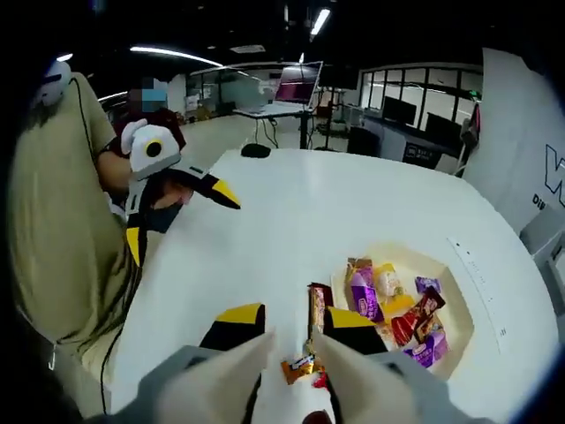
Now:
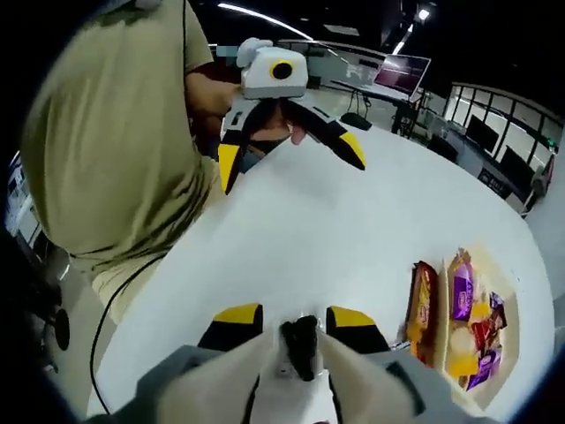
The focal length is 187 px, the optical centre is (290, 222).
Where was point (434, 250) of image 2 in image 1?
[335, 258]
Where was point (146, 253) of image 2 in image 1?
[111, 328]
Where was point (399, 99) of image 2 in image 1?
[296, 112]
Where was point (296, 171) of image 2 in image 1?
[197, 227]
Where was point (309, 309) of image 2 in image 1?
hidden
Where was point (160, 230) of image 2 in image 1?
[114, 305]
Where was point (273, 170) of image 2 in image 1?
[181, 231]
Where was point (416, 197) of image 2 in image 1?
[313, 212]
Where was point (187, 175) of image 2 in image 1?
[120, 251]
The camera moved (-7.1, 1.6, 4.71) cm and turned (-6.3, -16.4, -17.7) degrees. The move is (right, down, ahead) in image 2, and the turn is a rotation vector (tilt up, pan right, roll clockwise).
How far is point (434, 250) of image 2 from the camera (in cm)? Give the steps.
Same point in image 1: (335, 258)
Lens distortion: too large to triangulate
Estimated depth ≈ 19.1 cm
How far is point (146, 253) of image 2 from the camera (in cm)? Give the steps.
Same point in image 1: (111, 328)
Lens distortion: too large to triangulate
Estimated depth ≈ 25.3 cm
